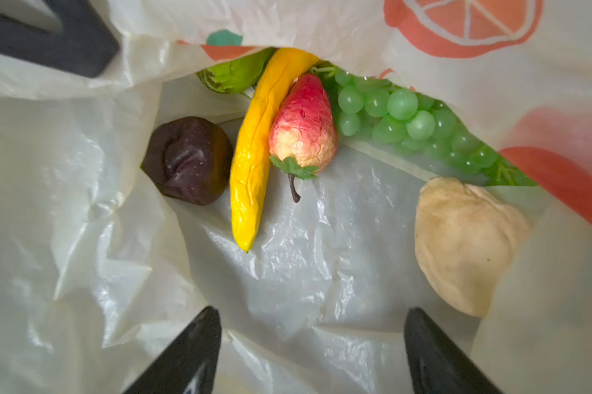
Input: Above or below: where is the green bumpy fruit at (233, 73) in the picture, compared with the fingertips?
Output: The green bumpy fruit at (233, 73) appears above the fingertips in the picture.
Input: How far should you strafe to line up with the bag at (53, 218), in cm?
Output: It comes to 13.2 cm to the left.
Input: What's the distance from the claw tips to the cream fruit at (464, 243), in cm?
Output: About 10.8 cm.
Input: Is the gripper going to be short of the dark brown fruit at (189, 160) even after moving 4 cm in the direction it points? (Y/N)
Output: Y
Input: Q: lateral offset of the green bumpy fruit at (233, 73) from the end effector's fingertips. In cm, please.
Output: 5.4 cm to the left, approximately.
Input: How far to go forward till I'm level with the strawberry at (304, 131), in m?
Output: Estimated 0.103 m.
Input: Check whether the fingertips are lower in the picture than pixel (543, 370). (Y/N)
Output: N.
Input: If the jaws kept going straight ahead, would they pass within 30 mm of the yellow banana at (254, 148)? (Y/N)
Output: N
